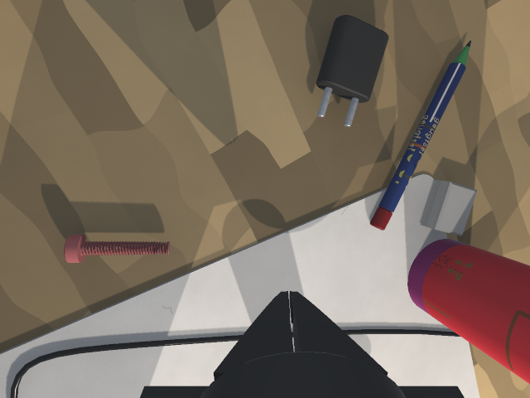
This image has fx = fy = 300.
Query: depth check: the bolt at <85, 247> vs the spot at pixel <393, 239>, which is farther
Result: The spot at pixel <393, 239>.
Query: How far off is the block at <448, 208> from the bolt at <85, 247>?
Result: 9.0 in.
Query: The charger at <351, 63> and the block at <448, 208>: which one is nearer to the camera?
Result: The charger.
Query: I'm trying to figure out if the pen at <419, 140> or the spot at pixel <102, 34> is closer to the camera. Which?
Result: The spot at pixel <102, 34>.
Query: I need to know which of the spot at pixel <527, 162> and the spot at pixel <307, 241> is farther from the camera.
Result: The spot at pixel <527, 162>.
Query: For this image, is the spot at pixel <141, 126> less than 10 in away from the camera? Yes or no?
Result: Yes.
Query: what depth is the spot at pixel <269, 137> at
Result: 7.3 in.
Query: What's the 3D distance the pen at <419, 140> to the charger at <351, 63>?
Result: 2.8 in.
